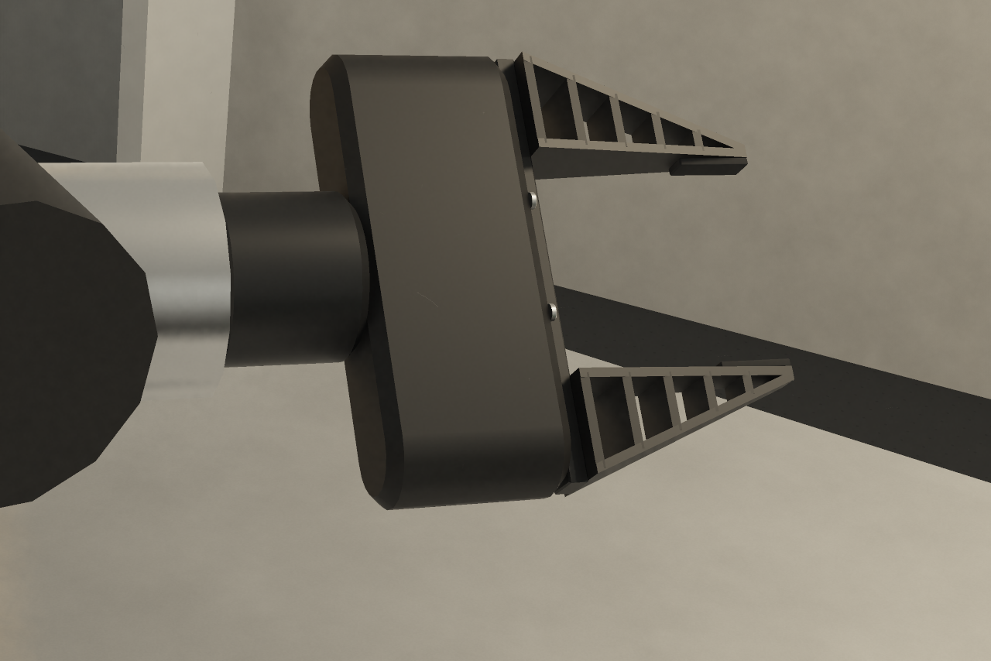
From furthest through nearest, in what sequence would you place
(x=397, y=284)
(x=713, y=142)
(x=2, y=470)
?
(x=713, y=142)
(x=397, y=284)
(x=2, y=470)

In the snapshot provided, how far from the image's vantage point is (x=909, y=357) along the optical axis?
101.35 inches

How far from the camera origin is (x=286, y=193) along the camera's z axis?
0.556 m

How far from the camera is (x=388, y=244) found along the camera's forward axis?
557 millimetres

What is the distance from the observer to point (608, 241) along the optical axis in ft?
8.754

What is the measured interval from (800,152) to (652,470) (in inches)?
64.91

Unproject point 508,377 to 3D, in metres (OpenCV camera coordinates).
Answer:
(0.003, 0.013, 0.556)

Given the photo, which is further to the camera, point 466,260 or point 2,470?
point 466,260

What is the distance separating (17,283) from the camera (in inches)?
19.18

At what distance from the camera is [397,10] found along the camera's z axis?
2660mm

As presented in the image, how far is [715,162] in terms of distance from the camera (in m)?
0.618

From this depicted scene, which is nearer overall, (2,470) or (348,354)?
(2,470)

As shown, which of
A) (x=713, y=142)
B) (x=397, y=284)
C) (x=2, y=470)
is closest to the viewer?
(x=2, y=470)

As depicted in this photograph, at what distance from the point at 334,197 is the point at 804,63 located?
199.8 centimetres

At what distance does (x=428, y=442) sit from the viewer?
1.778 ft

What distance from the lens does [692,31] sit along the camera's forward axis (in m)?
2.525

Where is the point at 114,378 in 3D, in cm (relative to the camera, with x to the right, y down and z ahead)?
(-9.6, 1.2, 51.3)

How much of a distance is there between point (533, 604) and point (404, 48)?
1921 millimetres

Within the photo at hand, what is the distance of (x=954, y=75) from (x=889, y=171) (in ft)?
0.472

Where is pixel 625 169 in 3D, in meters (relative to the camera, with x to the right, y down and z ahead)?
(0.039, -0.049, 0.616)

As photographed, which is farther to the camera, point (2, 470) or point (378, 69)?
point (378, 69)

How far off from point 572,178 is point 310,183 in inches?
15.05

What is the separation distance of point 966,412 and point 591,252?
525 mm
